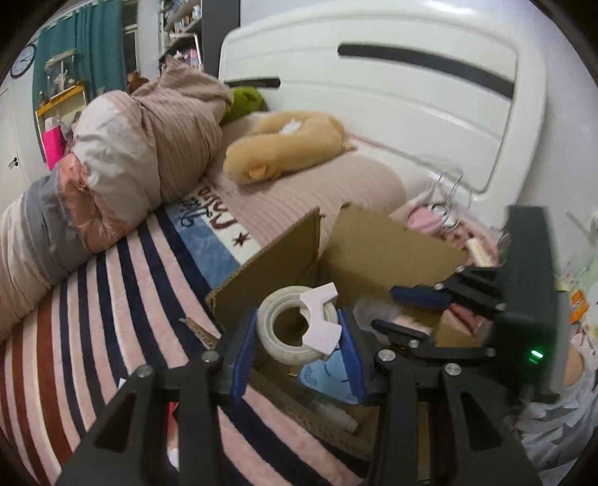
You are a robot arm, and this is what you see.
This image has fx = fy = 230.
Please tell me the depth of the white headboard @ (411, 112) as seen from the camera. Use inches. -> approximately 18.2 inches
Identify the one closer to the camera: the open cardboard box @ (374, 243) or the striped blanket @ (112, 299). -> the open cardboard box
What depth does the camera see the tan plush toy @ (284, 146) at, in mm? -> approximately 433 millimeters
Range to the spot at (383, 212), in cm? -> approximately 38.8 centimeters
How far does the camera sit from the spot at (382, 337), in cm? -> approximately 18.2 centimeters
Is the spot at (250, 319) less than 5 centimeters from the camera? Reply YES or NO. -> NO
